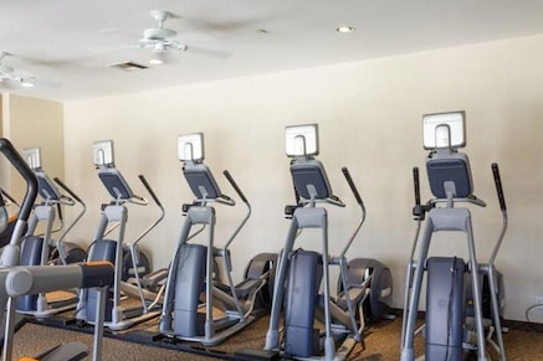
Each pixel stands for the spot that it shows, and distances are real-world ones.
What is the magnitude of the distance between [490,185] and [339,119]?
1.81m

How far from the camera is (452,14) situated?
4574 millimetres

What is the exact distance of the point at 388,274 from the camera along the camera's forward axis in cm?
570

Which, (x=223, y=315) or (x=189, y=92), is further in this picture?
(x=189, y=92)

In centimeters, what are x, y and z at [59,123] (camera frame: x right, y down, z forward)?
(-347, -93, 851)

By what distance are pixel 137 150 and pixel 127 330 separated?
10.7 ft

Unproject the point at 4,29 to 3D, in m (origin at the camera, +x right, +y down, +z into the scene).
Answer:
(-2.43, -1.38, 4.74)

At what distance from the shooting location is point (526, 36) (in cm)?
524

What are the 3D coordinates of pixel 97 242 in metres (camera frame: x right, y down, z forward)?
(-1.92, 0.69, 5.73)

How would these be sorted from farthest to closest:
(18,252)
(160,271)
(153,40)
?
(160,271) > (153,40) > (18,252)

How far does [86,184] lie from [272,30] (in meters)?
4.77

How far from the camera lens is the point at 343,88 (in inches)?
245

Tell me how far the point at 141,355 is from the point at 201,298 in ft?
4.09

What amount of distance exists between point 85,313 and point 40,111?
13.4ft

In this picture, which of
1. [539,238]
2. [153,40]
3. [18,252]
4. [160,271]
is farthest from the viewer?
[160,271]

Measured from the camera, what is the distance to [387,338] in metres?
5.01

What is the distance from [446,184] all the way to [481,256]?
190 cm

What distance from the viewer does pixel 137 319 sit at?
5498mm

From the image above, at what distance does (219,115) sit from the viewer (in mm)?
7069

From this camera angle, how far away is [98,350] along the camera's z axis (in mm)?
2551

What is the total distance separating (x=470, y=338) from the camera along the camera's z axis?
425 cm

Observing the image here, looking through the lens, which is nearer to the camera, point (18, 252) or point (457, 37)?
point (18, 252)

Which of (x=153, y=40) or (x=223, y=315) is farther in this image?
(x=223, y=315)
